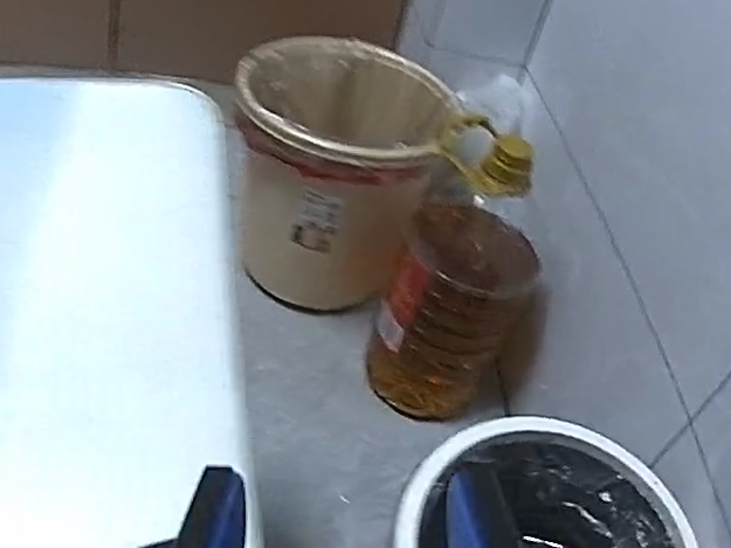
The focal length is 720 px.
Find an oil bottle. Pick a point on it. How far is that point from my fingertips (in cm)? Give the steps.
Where the fingertips would meet: pixel (347, 483), depth ≈ 13.1 cm
Oil bottle: pixel (453, 316), depth ≈ 74.3 cm
Ahead = object depth − fingertip depth = 74.3 − 13.1 = 61.2 cm
Right of the fingertips ≈ 10.9 cm
Down from the fingertips ≈ -1.5 cm
Straight-line distance = √(ahead² + right² + down²) = √(61.2² + 10.9² + (-1.5)²) = 62.2 cm
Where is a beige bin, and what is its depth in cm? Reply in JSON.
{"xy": [329, 188], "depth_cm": 77.5}
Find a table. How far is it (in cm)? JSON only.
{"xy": [78, 328], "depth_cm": 27.7}
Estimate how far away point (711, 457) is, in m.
0.49
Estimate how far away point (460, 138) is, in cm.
70.0
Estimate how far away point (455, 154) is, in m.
0.69
